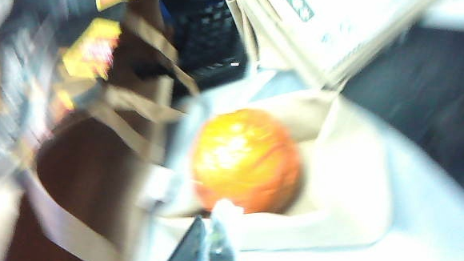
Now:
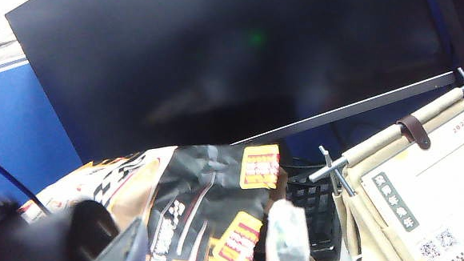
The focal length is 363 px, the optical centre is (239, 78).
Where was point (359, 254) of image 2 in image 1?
[258, 59]
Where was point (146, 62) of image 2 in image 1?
out of view
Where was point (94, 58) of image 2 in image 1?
out of view
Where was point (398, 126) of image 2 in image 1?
out of view
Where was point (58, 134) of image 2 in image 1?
out of view
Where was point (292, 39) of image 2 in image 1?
out of view
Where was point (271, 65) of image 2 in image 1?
out of view
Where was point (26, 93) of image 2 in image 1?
out of view
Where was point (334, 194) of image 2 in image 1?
out of view
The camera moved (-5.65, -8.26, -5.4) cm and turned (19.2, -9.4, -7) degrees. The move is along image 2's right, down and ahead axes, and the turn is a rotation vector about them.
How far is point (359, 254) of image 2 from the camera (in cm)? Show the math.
Match in image 1: (258, 59)
Lens distortion: small
Without the rotation = (258, 59) rotated by (-19.2, 9.4, 7) degrees = (316, 191)
Shift in y = 191 − 254 = -63 px
Pixels from centre = 191 − 78 = 113 px
Depth = (focal length × move down − pixels from centre × move ahead) / shift = (363 × (-8.26) − 113 × (-5.4)) / (-63) = (-2998.38 − (-610.2)) / (-63) = -2388.18 / (-63) = 37.9 cm
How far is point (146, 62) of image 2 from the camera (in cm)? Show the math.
Match in image 1: out of view, so can't triangulate
Estimated depth ≈ 59.6 cm
